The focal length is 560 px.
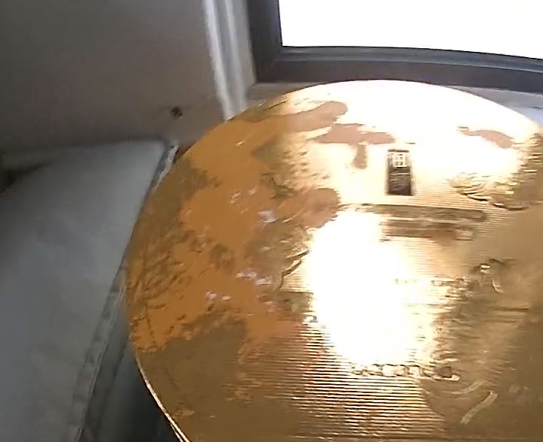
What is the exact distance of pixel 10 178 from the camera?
0.749m

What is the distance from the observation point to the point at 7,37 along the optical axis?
0.612 m

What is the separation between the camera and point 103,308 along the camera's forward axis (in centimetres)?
48.6

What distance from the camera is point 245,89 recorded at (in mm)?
723

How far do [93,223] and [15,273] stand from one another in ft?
0.309

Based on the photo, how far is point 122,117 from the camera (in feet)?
2.255

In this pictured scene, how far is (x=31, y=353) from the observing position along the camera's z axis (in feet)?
1.479

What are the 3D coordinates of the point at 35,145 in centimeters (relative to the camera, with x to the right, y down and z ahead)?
(-32.6, -11.4, 72.3)

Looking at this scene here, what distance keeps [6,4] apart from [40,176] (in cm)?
21.8

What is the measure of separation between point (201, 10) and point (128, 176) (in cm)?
19.7

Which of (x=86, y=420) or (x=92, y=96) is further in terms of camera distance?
(x=92, y=96)

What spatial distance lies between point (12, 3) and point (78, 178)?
23.6cm

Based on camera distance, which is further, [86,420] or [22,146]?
[22,146]

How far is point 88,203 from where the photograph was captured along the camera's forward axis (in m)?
0.572

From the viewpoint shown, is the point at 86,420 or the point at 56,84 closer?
the point at 86,420

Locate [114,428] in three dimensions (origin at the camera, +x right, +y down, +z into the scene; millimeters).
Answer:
(-144, 176, 458)

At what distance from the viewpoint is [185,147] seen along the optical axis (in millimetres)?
704

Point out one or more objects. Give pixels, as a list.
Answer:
- gold box lid (389, 280)
